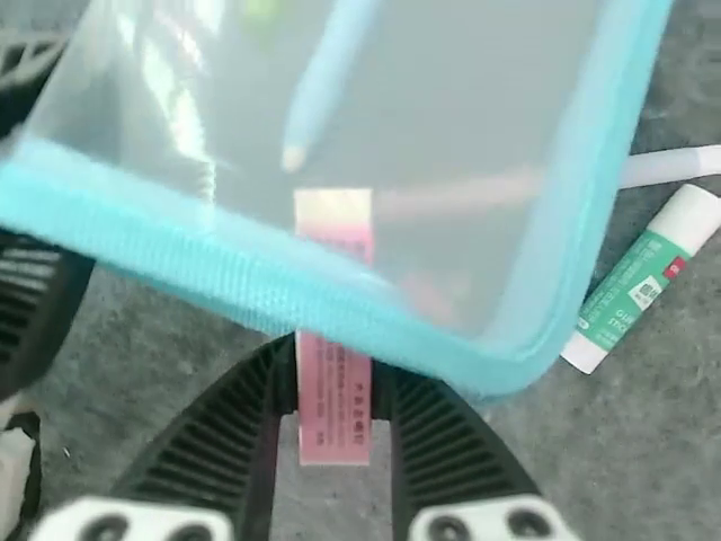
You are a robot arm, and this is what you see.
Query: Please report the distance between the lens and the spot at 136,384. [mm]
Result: Approx. 222 mm.
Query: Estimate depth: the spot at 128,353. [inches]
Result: Approx. 8.6 in.
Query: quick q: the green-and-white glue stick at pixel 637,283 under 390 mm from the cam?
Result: Yes.
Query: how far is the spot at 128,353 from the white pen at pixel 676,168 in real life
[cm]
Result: Approx. 23.7 cm.
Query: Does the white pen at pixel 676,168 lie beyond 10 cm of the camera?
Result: Yes.
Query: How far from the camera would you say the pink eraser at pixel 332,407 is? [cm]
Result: Approx. 11.7 cm.
